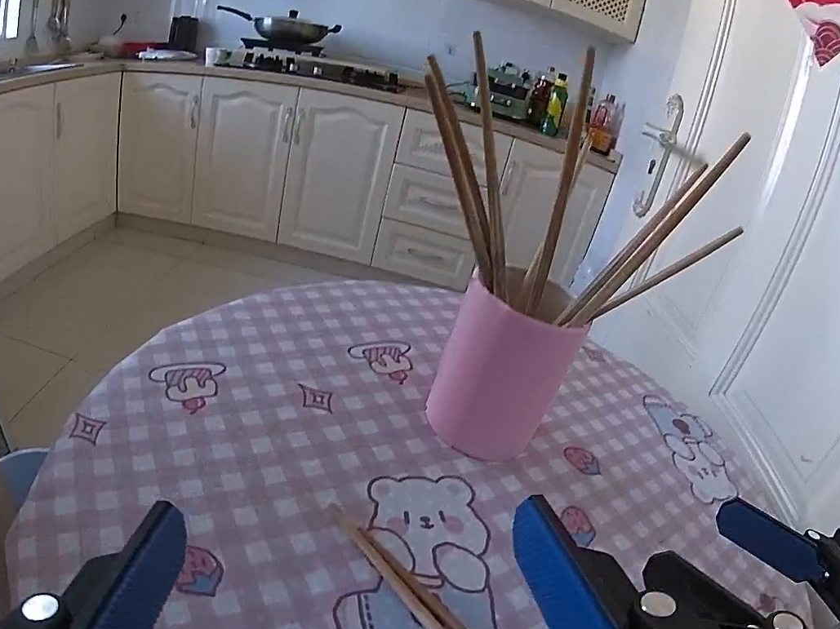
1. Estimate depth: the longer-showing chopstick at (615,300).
26.2 cm
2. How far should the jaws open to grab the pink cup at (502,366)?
7.7 cm
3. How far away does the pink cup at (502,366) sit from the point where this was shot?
28.2 cm
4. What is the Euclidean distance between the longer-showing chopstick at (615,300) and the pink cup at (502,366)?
7.9 cm
